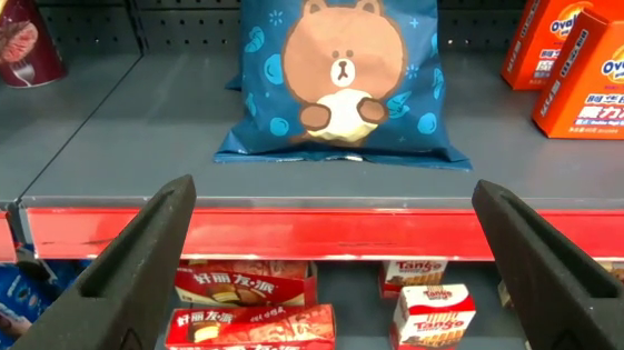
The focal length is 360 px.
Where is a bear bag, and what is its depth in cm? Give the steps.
Location: (339, 77)
Opposite edges: (241, 78), (445, 84)
Size in the image = sqrt((445 - 241)^2 + (84 - 78)^2) = 204 px
Physical size ≈ 15.9 cm
Distance = focal length * physical size / size in the image = 360 * 15.9 / 204 = 28.1 cm
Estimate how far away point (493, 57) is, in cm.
47.3
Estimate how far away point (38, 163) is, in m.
0.316
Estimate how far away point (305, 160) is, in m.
0.315
